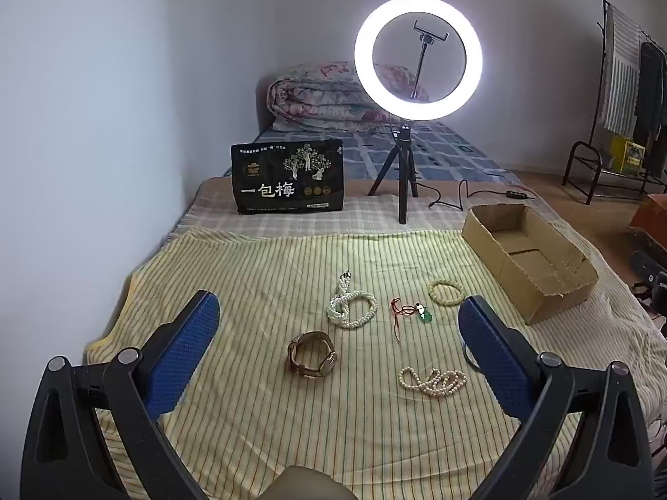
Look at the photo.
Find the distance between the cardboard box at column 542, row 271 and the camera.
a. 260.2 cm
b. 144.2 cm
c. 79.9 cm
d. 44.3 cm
d
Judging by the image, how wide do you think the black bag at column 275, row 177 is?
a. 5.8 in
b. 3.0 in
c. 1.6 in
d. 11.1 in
a
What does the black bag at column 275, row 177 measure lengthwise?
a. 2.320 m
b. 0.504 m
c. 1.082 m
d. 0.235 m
d
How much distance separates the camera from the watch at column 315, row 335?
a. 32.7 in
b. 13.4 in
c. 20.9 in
b
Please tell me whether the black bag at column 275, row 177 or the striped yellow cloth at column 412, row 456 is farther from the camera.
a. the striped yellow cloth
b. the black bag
b
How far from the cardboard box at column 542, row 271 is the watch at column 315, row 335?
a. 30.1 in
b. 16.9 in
b
